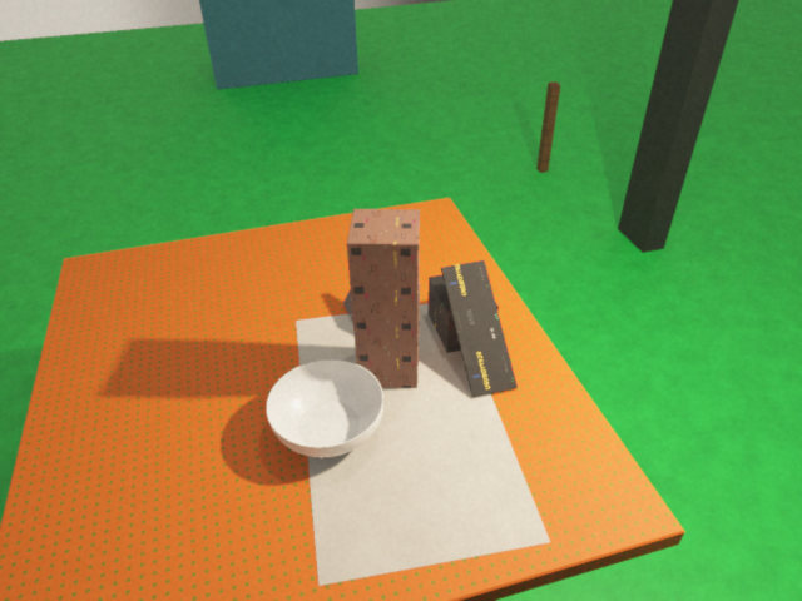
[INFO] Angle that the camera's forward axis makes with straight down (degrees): 51
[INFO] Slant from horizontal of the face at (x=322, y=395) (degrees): 33
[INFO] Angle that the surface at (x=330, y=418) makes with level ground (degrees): 0
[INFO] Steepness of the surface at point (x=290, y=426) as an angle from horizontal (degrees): 34
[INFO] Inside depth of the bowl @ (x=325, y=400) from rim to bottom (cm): 5
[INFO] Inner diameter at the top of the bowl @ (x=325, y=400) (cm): 14
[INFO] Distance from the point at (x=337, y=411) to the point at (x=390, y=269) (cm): 21
